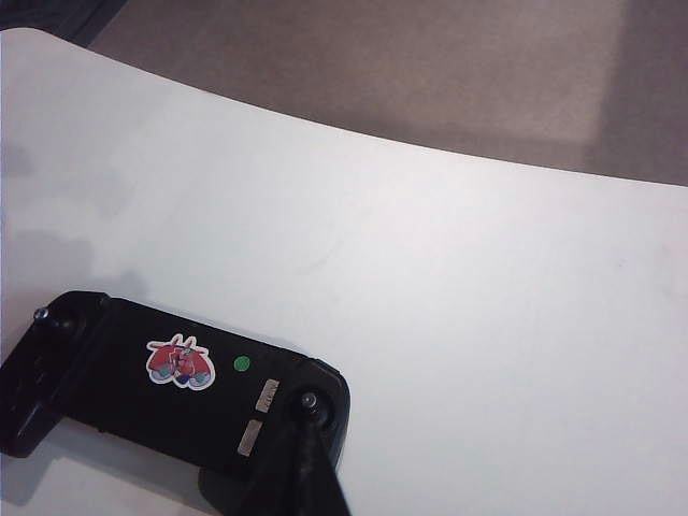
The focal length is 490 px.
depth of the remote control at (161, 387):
1.0 ft.
